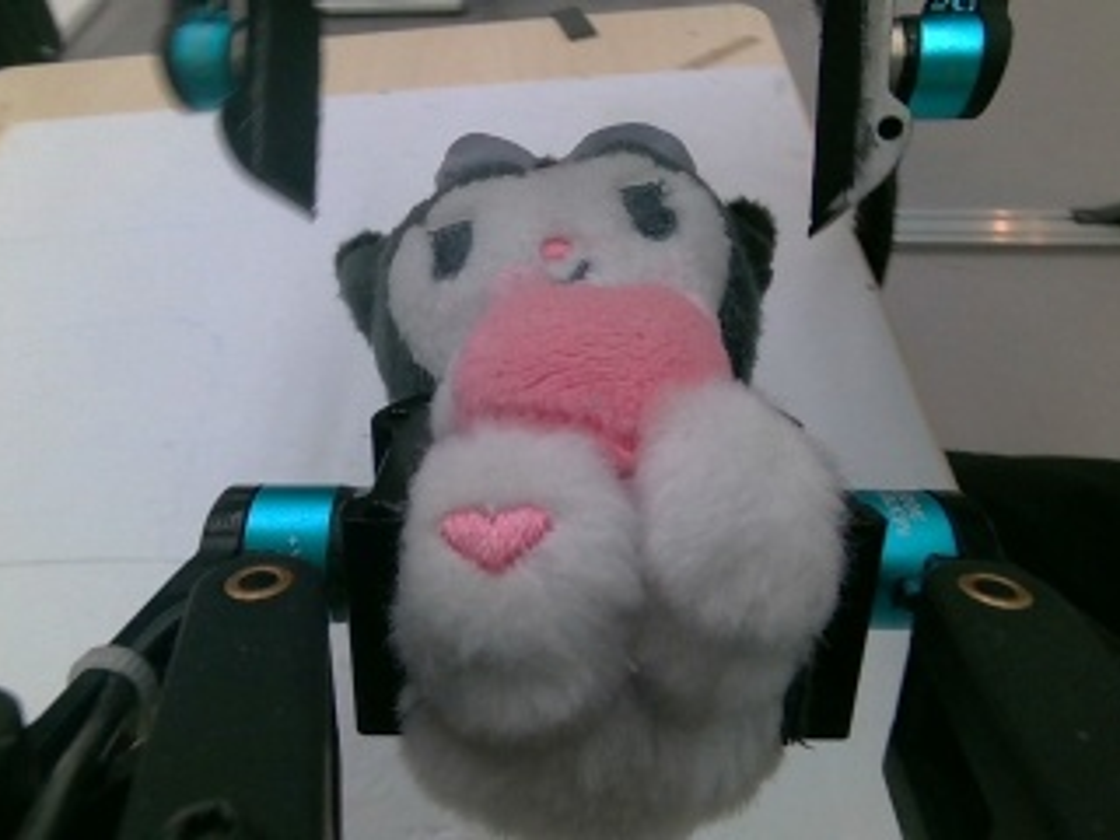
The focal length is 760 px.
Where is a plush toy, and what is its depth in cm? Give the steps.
Position in the image: (624, 544)
Opposite edges: (409, 508), (815, 452)
Span in pixels = sqrt((815 - 409)^2 + (508 - 452)^2) = 410 px
True span: about 3.6 cm
Distance from the camera = focal length * true span / span in pixels = 760 * 3.6 / 410 = 6.7 cm
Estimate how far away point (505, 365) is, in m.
0.07
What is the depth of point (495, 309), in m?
0.08
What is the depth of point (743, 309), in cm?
9.4
